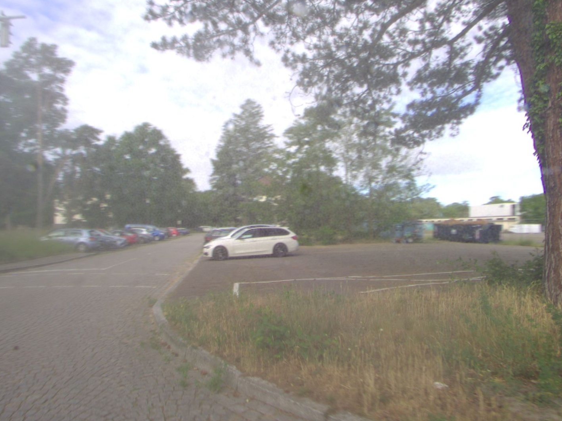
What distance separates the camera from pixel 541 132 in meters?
6.16

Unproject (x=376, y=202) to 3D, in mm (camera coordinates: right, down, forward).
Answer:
(7271, -556, 29918)

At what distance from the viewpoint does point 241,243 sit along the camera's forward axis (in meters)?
18.0

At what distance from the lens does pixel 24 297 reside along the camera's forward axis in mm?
8148

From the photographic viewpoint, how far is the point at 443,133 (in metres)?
13.8

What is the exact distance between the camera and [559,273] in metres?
5.91

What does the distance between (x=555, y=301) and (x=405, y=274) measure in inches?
210

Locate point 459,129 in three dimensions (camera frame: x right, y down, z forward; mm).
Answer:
(5413, -2344, 12015)

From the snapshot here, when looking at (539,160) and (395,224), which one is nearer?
(539,160)

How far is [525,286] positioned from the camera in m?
6.82

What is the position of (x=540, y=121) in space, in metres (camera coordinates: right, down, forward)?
(3.96, -1.31, 6.08)

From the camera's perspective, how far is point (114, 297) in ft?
27.5

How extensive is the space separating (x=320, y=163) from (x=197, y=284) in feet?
58.2

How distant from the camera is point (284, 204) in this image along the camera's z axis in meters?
29.9

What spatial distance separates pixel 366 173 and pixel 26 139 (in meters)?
58.0

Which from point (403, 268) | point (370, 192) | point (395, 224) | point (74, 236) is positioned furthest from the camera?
point (395, 224)

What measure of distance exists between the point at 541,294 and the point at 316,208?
882 inches

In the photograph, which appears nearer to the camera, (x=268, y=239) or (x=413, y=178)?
(x=268, y=239)

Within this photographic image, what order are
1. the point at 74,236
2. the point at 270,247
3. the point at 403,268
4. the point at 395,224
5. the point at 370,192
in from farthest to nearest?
the point at 395,224
the point at 370,192
the point at 74,236
the point at 270,247
the point at 403,268

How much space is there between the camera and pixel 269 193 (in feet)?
86.2

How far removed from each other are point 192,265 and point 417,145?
33.3ft

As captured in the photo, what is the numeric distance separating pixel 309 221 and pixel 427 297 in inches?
937

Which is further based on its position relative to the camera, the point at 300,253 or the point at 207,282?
the point at 300,253
